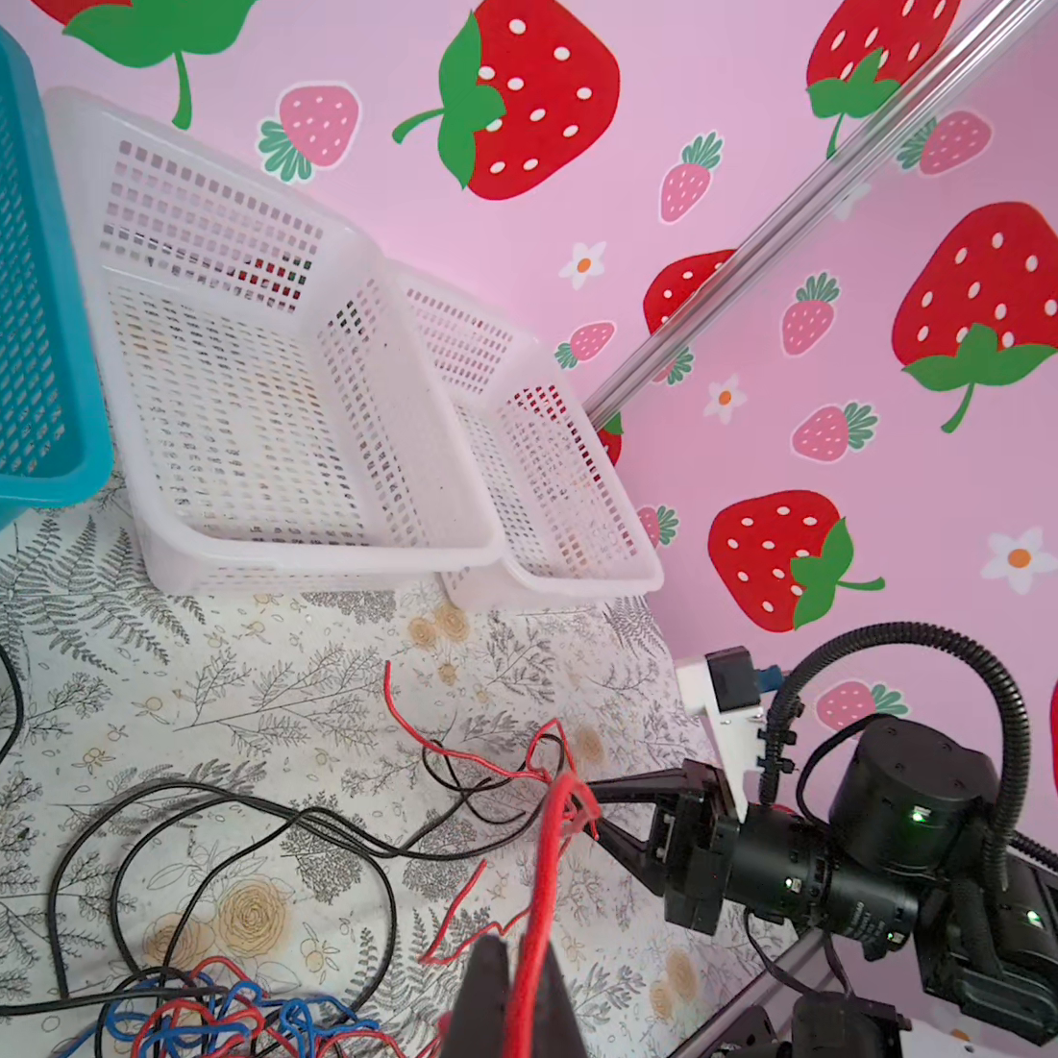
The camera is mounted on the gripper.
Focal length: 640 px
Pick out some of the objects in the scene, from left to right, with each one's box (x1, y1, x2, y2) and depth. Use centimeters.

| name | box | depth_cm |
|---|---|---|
| white plastic basket | [45, 88, 503, 593] | 54.9 |
| white plastic basket | [396, 264, 663, 610] | 74.8 |
| black cord | [949, 875, 1001, 977] | 33.4 |

